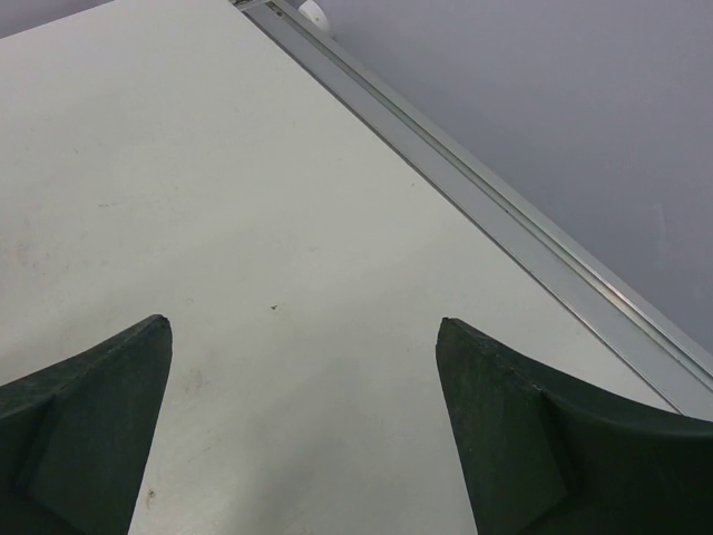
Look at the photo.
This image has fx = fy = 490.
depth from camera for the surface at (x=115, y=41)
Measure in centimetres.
Approximately 39.4 cm.
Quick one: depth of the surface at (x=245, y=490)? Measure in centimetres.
Roughly 20.8 cm.
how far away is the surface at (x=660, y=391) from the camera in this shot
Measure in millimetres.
That's 254 mm.
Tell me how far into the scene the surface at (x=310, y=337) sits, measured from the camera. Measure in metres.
Roughly 0.251 m.
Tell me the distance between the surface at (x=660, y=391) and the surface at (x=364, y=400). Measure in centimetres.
The distance is about 14.9 cm.
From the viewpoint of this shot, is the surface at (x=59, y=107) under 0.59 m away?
yes
